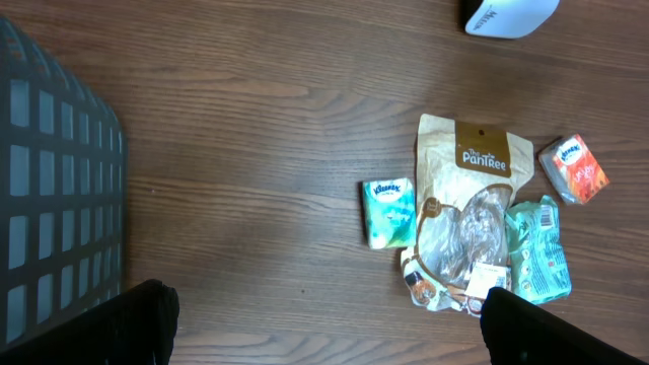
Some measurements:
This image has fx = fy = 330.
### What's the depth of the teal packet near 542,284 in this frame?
Approximately 38.6 cm.

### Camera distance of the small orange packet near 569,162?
Approximately 40.0 cm.

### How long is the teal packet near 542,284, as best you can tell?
Approximately 11.8 cm.

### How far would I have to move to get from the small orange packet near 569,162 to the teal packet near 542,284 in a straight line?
Approximately 15.2 cm.

